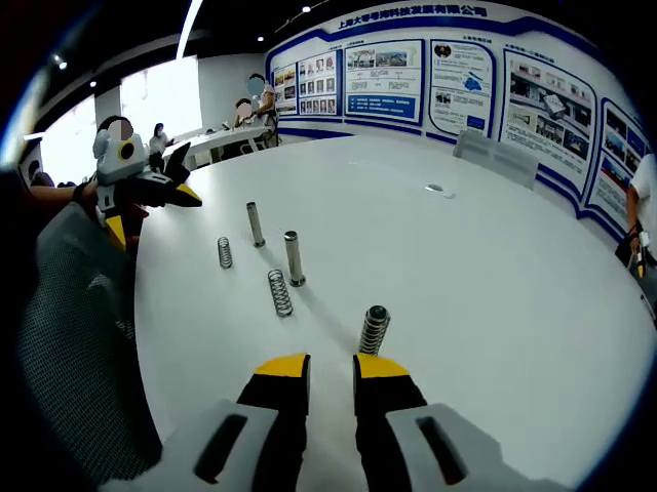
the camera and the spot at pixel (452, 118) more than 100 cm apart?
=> Yes
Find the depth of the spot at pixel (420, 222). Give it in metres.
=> 0.322 m
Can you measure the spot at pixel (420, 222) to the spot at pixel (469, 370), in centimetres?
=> 23.8 cm
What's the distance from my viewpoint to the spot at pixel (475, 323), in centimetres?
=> 17.4 cm
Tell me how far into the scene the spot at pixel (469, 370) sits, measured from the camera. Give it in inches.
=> 5.4 in
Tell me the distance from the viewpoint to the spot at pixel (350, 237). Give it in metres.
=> 0.287 m
